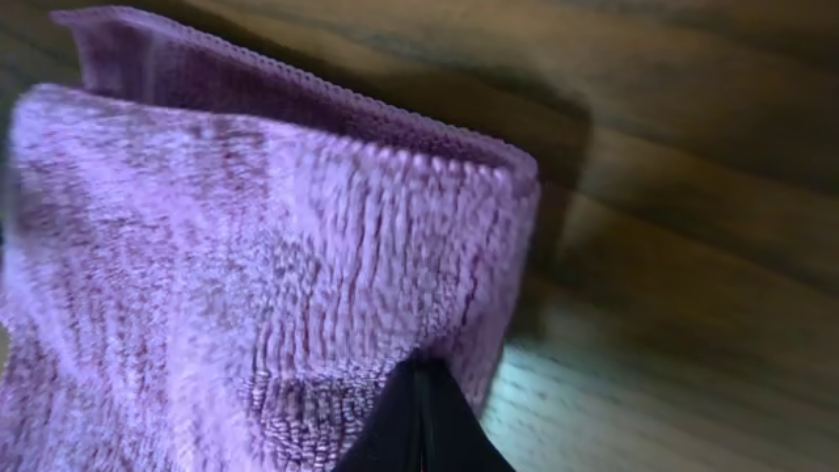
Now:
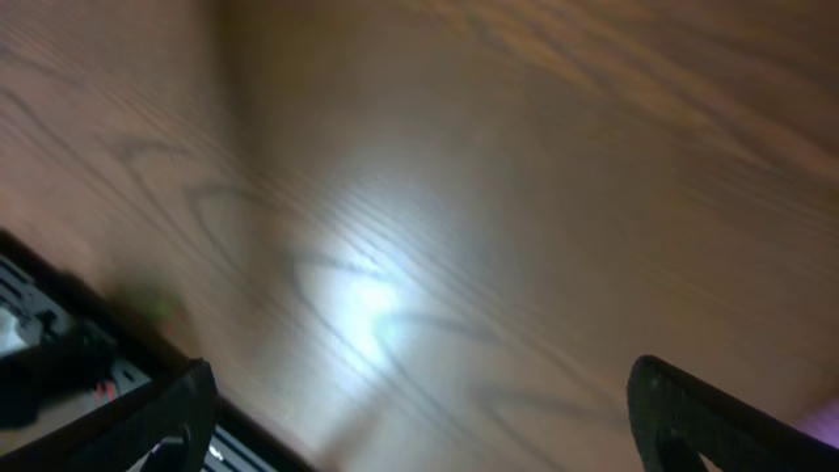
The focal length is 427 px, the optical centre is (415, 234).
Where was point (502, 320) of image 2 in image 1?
out of view
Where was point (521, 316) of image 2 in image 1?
out of view
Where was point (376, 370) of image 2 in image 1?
out of view
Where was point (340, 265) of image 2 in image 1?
out of view
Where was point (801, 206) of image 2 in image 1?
out of view
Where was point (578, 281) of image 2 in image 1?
out of view
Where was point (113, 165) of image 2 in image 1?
out of view
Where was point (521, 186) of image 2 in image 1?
out of view
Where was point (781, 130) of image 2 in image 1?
out of view
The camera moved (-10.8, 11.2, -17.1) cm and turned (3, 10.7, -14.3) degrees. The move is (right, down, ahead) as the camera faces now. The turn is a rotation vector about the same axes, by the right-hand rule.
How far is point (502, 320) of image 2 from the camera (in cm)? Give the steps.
In image 1: out of view, so can't triangulate
Estimated depth ≈ 30.8 cm
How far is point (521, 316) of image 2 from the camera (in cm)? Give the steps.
In image 1: out of view, so can't triangulate
Estimated depth ≈ 30.3 cm
